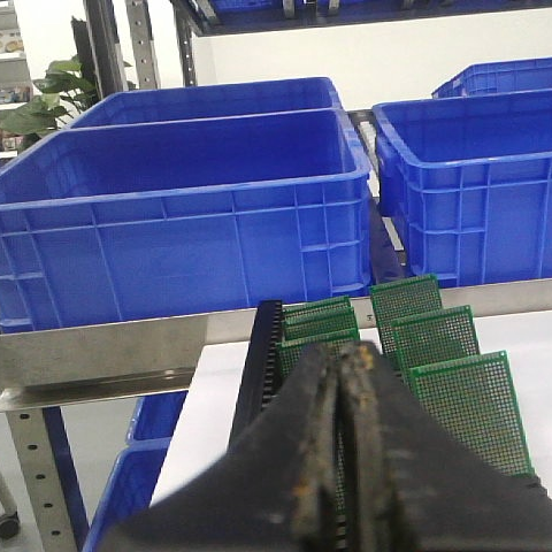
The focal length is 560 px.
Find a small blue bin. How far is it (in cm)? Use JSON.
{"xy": [270, 97], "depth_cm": 110.8}
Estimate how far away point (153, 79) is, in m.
1.577
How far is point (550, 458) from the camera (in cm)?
40.7
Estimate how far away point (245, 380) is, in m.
0.366
